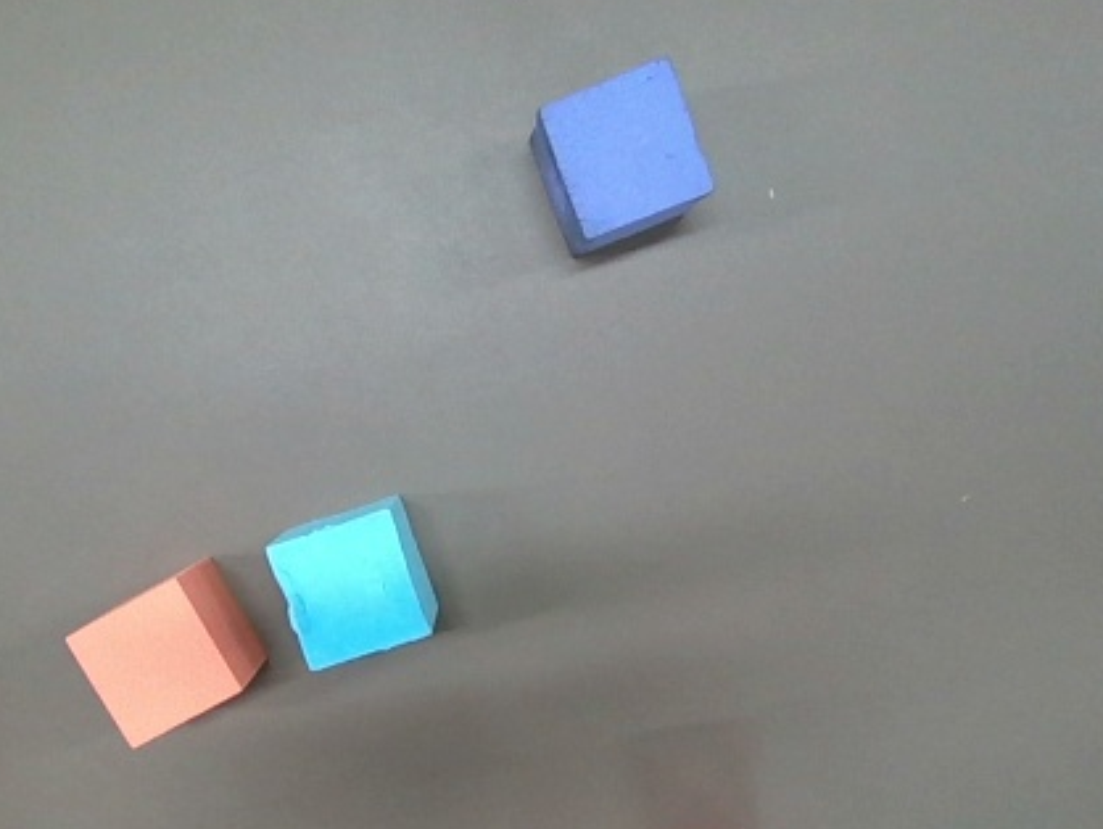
How much jaw opening does the orange block located at x=167, y=648 require?
8.0 centimetres.
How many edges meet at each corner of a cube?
Three edges meet at each corner of a cube.
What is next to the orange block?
A light blue block is right next to it.
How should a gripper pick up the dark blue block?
Line the jaws up with two opposite sides of the block and squeeze gently.
Please report the distance between the lens and the purple block located at x=624, y=154.
42.7 centimetres.
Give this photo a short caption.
Three colourful blocks on a grey surface
